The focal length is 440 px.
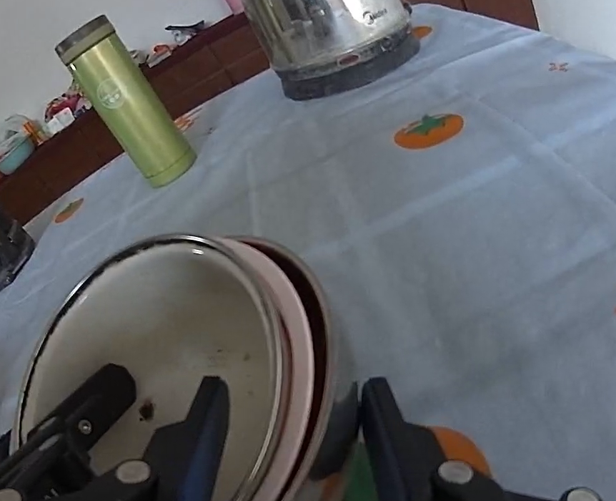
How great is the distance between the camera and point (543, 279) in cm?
16.2

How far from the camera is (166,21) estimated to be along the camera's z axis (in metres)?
2.073

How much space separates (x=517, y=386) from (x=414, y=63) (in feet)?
1.106

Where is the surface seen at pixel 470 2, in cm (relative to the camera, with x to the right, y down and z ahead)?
(81.3, -124.2, 182.8)

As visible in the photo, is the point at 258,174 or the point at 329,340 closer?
the point at 329,340

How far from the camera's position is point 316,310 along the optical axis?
115mm

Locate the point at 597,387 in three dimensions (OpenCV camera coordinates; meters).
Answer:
(0.099, 0.044, 0.119)

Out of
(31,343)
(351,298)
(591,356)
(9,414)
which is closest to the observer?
(591,356)

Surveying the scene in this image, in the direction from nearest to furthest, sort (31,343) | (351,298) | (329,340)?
1. (329,340)
2. (351,298)
3. (31,343)

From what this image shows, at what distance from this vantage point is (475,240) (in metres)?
0.194

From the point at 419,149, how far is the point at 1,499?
271 mm

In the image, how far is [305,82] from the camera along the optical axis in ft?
1.354

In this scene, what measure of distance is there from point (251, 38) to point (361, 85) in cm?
175.5

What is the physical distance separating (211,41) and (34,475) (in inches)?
84.77

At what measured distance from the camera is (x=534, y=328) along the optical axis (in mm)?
148

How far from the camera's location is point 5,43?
1.942 m

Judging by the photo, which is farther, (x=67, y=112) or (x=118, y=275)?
(x=67, y=112)

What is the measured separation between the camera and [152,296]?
154 millimetres

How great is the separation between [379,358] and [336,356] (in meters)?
0.071

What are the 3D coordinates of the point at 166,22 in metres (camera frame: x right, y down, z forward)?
(-0.755, -1.256, 2.077)

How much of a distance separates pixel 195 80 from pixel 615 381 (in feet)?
7.008

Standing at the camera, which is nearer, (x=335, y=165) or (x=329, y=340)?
(x=329, y=340)

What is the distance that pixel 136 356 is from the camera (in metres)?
0.158
